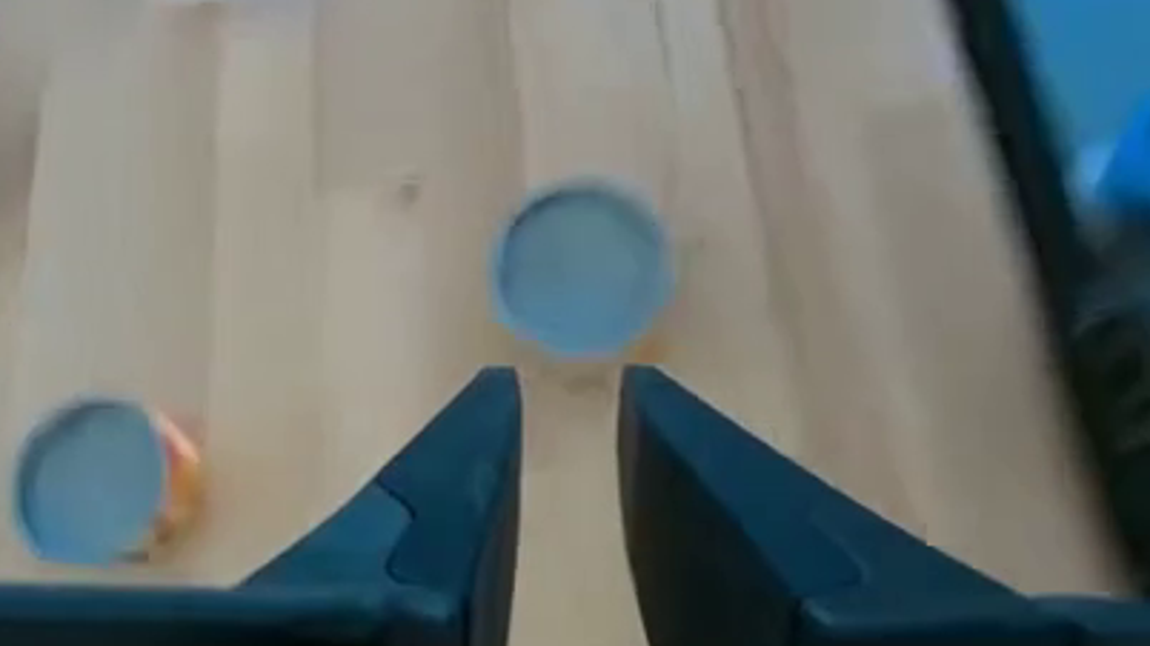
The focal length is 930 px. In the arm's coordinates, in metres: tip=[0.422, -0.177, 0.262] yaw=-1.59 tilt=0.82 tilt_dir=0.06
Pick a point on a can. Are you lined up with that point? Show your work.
Can: pixel (582, 267)
Going straight down, the gripper lands at: (571, 611)
Offset right in the image ≈ 0.009 m
Offset up in the image ≈ 0.108 m
Image right, in the arm's axes = (cos(yaw), sin(yaw)) = (cos(-1.59), sin(-1.59)) = (-0.019, -1.000)
Image up, in the arm's axes = (-sin(yaw), cos(yaw)) = (1.000, -0.019)
Move = offset right × image right + offset up × image up = 0.009 × (-0.019, -1.000) + 0.108 × (1.000, -0.019) = (0.108, -0.011) m
Target = tip + move = (0.422, -0.177) + (0.108, -0.011) = (0.530, -0.188) m
Distance to move = √(0.108² + (-0.011)²) = 0.109 m
Lined up (within 0.02 m)? 0.109 ≥ 0.02, so no
